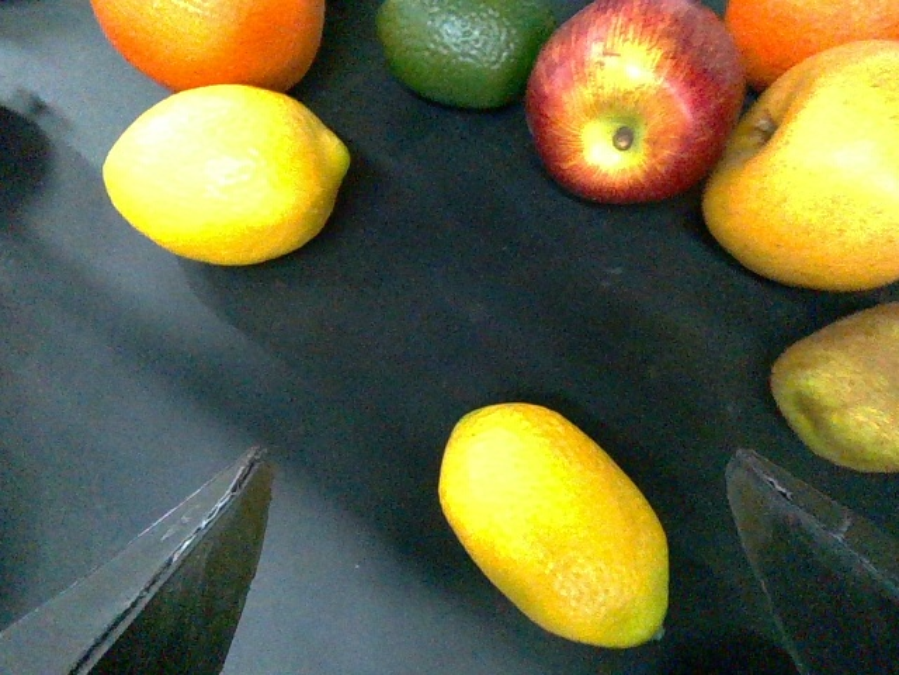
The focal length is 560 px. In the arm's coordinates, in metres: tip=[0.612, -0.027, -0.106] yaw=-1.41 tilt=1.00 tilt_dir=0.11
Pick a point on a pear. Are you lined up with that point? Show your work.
Pear: at (843, 387)
Spot straight below the gripper: (456, 531)
Error right in the image ≈ 0.125 m
Error up in the image ≈ 0.046 m
Image right, in the arm's axes = (cos(yaw), sin(yaw)) = (cos(-1.41), sin(-1.41)) = (0.160, -0.987)
Image up, in the arm's axes = (-sin(yaw), cos(yaw)) = (0.987, 0.160)
Move = error right × image right + error up × image up = 0.125 × (0.160, -0.987) + 0.046 × (0.987, 0.160) = (0.065, -0.116) m
Goal = tip + move = (0.612, -0.027) + (0.065, -0.116) = (0.677, -0.143) m
Distance to move = √(0.065² + (-0.116)²) = 0.133 m
Lined up (within 0.02 m)? 0.133 ≥ 0.02, so no
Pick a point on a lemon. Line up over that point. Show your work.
Lemon: at (555, 521)
Spot straight below the gripper: (456, 531)
Error right in the image ≈ 0.027 m
Error up in the image ≈ 0.002 m
Image right, in the arm's axes = (cos(yaw), sin(yaw)) = (cos(-1.41), sin(-1.41)) = (0.160, -0.987)
Image up, in the arm's axes = (-sin(yaw), cos(yaw)) = (0.987, 0.160)
Move = error right × image right + error up × image up = 0.027 × (0.160, -0.987) + 0.002 × (0.987, 0.160) = (0.006, -0.026) m
Goal = tip + move = (0.612, -0.027) + (0.006, -0.026) = (0.618, -0.053) m
Distance to move = √(0.006² + (-0.026)²) = 0.027 m
Lined up to begin with (within 0.02 m)? 0.027 ≥ 0.02, so no
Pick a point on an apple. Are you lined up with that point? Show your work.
Apple: at (632, 96)
Spot straight below the gripper: (456, 531)
Error right in the image ≈ 0.057 m
Error up in the image ≈ 0.140 m
Image right, in the arm's axes = (cos(yaw), sin(yaw)) = (cos(-1.41), sin(-1.41)) = (0.160, -0.987)
Image up, in the arm's axes = (-sin(yaw), cos(yaw)) = (0.987, 0.160)
Move = error right × image right + error up × image up = 0.057 × (0.160, -0.987) + 0.140 × (0.987, 0.160) = (0.147, -0.034) m
Goal = tip + move = (0.612, -0.027) + (0.147, -0.034) = (0.759, -0.061) m
Distance to move = √(0.147² + (-0.034)²) = 0.151 m
Lined up (within 0.02 m)? 0.151 ≥ 0.02, so no
